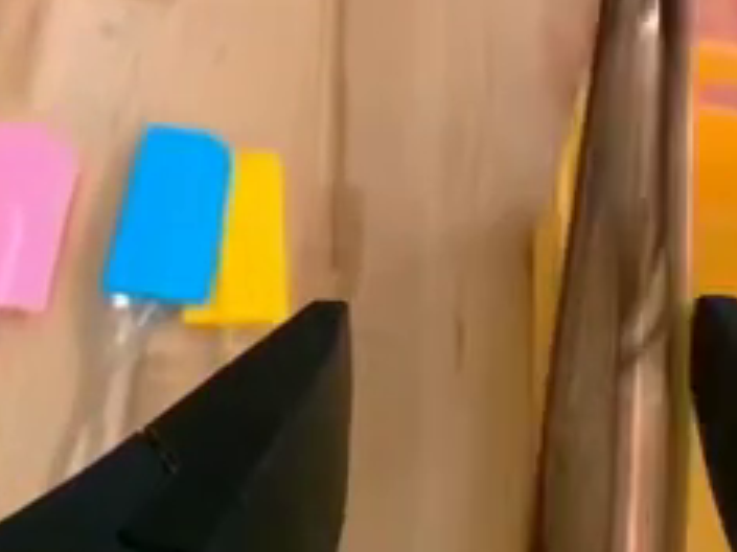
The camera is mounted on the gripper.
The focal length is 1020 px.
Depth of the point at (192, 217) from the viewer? Measured from the camera, the point at (192, 217) is 32.3 centimeters away.
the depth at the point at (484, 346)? Along the camera's viewing axis, the point at (484, 346) is 33.3 centimeters out.
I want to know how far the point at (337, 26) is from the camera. Looking through the camera, the point at (337, 26) is about 37.3 centimeters away.
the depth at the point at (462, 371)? Along the camera's viewing axis, the point at (462, 371) is 32.8 centimeters out.
